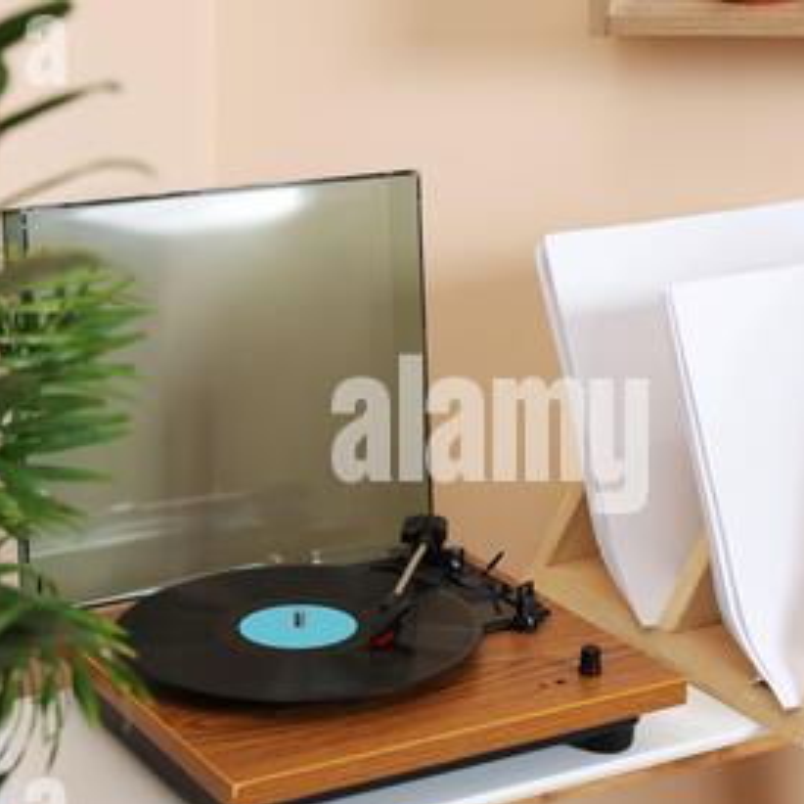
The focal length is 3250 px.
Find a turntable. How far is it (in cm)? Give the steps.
Pixel: (283, 491)
Edges: (171, 198), (406, 773)
Size in pixels = sqrt((406 - 171)^2 + (773 - 198)^2) = 621 px
Physical size: about 53.0 cm
Depth = focal length * physical size / size in pixels = 3250 * 53.0 / 621 = 277.4 cm
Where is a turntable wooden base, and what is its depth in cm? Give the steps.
Pixel: (394, 732)
Edges: (154, 767), (676, 679)
Size in pixels = sqrt((676 - 154)^2 + (767 - 679)^2) = 529 px
Physical size: about 41.4 cm
Depth = focal length * physical size / size in pixels = 3250 * 41.4 / 529 = 254.3 cm
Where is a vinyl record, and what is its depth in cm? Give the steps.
Pixel: (294, 635)
Edges: (130, 635), (482, 638)
Size in pixels = sqrt((482 - 130)^2 + (638 - 635)^2) = 352 px
Physical size: about 28.6 cm
Depth = focal length * physical size / size in pixels = 3250 * 28.6 / 352 = 264.1 cm
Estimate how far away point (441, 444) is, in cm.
322.1
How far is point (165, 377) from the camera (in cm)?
278.8
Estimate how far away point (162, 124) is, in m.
3.08
